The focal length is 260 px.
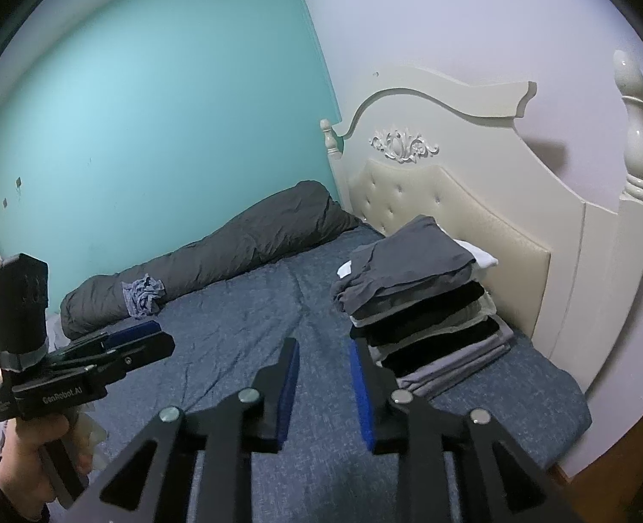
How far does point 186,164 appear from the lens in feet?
4.123

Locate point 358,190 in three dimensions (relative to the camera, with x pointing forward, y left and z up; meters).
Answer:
(1.184, -0.171, 0.328)

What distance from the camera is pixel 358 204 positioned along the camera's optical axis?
4.147 ft

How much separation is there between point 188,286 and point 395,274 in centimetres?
109.7

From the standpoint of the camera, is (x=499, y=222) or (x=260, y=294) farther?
(x=260, y=294)

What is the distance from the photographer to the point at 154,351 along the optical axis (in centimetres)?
16.3

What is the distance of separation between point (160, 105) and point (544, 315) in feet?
5.971

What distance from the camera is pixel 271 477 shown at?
1.204ft

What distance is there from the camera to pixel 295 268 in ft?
3.684

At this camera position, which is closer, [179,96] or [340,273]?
[340,273]

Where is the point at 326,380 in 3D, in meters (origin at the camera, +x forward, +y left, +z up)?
(0.570, -0.012, -0.275)

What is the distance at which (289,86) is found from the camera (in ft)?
4.038

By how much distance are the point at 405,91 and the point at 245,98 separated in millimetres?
991

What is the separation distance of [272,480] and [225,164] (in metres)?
1.407

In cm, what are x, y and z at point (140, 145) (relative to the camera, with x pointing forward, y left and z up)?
(113.4, 102.1, 68.1)

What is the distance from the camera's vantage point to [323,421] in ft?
1.536

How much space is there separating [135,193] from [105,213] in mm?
260

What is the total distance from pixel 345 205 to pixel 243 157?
2.093 ft

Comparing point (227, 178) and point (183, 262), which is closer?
point (183, 262)

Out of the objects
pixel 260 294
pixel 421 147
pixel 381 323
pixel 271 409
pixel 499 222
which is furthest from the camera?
pixel 260 294

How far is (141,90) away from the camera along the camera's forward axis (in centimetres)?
100.8

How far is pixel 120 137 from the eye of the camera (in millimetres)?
1074

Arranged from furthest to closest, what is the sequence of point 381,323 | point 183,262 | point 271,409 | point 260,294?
point 183,262, point 260,294, point 381,323, point 271,409
